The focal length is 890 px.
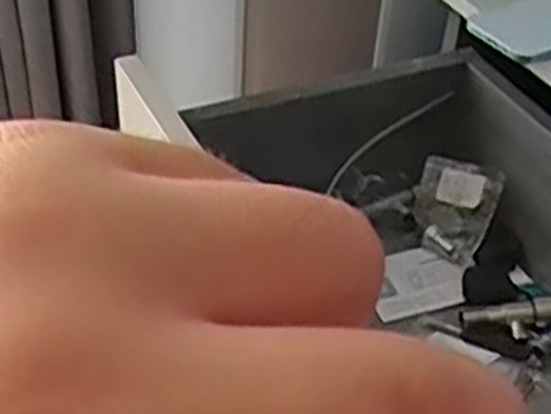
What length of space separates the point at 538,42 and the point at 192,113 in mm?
272

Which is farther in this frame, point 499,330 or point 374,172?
point 374,172

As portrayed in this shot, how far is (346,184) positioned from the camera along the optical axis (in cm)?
77.2

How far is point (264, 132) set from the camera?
0.72m

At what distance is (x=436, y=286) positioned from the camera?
746mm

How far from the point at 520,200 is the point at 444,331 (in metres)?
0.13

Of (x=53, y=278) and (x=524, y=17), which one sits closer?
(x=53, y=278)

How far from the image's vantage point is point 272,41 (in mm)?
903

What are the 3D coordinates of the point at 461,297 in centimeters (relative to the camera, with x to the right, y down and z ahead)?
(15.7, 7.6, 73.8)

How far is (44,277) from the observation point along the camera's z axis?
8.7 centimetres

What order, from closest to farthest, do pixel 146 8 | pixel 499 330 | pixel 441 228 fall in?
pixel 499 330 < pixel 441 228 < pixel 146 8

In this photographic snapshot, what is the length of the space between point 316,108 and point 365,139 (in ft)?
0.19

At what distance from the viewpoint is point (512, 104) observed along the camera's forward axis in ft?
2.44

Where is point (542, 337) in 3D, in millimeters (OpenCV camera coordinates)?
(214, 104, 700)

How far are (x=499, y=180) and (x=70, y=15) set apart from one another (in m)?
0.67

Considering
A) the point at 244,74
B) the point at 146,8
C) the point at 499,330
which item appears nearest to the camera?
the point at 499,330

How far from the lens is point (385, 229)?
0.80 meters

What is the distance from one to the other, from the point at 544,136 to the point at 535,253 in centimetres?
10.0

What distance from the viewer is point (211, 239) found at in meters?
0.10

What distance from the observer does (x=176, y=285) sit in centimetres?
9.6

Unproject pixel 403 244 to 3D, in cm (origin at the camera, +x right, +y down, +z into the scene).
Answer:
(11.3, 3.3, 78.0)

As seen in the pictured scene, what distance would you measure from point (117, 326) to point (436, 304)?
66.6 centimetres

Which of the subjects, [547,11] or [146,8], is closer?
[547,11]
